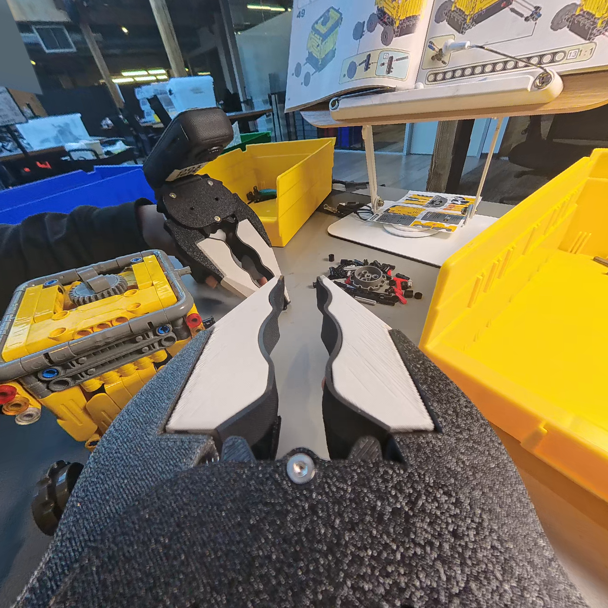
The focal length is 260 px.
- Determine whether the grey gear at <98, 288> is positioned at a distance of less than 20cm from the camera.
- yes
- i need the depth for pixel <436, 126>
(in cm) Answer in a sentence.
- The depth is 324.4cm.
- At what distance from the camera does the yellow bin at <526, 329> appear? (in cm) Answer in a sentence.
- I'd say 21.8cm.
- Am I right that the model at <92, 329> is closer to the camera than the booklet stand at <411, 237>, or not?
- yes
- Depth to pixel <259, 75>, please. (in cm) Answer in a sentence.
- The depth is 495.5cm.
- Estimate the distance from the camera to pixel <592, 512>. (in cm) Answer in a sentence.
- The depth is 12.9cm.
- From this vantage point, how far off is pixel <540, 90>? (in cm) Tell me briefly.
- Somewhere near 20.6cm.
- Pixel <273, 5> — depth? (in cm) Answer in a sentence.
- It's 438.4cm away.
